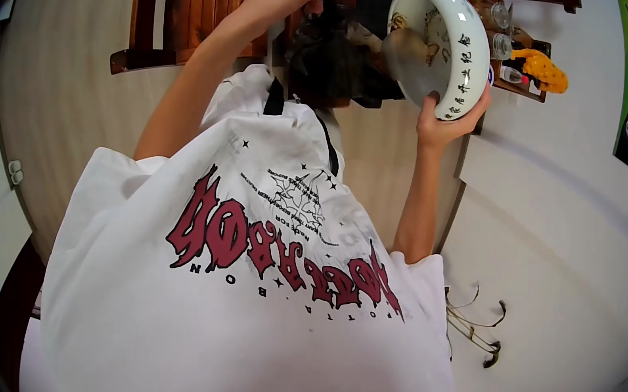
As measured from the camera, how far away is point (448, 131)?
30.6cm

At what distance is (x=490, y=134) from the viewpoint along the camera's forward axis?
1.698 meters

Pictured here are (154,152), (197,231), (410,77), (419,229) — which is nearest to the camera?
(197,231)

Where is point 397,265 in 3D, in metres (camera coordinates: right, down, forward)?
(0.142, 0.119, 0.387)

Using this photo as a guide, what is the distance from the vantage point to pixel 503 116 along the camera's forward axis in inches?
61.22

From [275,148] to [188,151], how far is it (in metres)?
0.131

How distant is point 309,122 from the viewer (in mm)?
414

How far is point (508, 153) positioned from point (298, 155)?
77.56 inches

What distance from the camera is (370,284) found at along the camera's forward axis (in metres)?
0.275

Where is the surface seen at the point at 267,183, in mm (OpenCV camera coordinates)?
(-57, -15, 294)

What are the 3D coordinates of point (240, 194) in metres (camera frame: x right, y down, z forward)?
(-0.075, -0.001, 0.243)

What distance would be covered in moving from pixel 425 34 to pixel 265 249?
1.395 feet

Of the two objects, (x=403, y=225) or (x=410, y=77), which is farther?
(x=403, y=225)

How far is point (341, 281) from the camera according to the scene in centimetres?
27.4

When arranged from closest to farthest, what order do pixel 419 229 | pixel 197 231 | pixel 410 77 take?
pixel 197 231
pixel 410 77
pixel 419 229

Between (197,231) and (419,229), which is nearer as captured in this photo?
(197,231)

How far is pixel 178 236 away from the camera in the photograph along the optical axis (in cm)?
16.6

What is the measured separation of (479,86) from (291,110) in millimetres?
304

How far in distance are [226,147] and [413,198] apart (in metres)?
0.318

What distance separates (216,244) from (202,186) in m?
0.060

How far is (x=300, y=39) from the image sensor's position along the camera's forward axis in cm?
42.8

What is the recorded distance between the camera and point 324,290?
248mm
